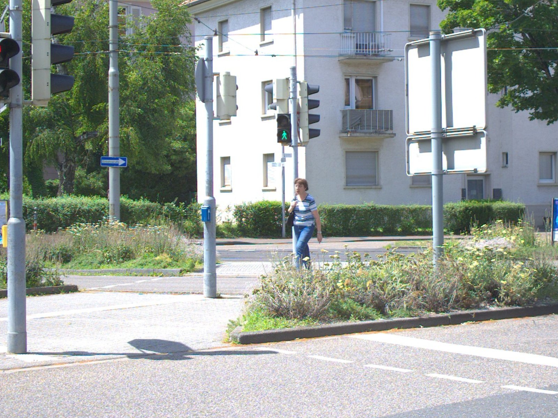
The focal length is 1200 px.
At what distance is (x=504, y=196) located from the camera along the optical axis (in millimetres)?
49780

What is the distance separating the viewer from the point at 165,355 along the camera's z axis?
10820 millimetres

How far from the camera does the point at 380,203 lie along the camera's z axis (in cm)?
4163

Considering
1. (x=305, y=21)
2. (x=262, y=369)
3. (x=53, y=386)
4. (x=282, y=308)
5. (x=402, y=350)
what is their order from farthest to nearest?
(x=305, y=21) > (x=282, y=308) > (x=402, y=350) > (x=262, y=369) > (x=53, y=386)

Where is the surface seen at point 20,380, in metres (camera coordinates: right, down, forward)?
(-2.01, 1.33, 9.32)

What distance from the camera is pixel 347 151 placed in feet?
150

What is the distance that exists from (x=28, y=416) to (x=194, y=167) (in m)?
47.5

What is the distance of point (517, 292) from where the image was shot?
14.1 metres

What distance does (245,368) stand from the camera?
32.8 feet

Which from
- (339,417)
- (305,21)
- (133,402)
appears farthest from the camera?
(305,21)

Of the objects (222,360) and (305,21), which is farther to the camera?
(305,21)

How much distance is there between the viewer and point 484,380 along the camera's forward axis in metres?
9.55

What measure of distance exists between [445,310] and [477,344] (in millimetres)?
1824

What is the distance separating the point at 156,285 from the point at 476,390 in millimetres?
9897

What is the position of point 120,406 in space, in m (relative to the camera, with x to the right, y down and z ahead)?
(-1.10, 1.37, 8.38)

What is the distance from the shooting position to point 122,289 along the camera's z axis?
1736 centimetres

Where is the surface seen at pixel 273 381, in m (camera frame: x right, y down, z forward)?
(-0.04, 1.33, 9.26)

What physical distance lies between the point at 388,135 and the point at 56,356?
3584 centimetres

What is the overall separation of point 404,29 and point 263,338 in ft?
120

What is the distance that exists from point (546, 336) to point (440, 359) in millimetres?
2278

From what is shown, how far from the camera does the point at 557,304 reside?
14.6m

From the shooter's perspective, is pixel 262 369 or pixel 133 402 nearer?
pixel 133 402

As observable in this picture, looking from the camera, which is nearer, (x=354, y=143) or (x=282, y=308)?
(x=282, y=308)
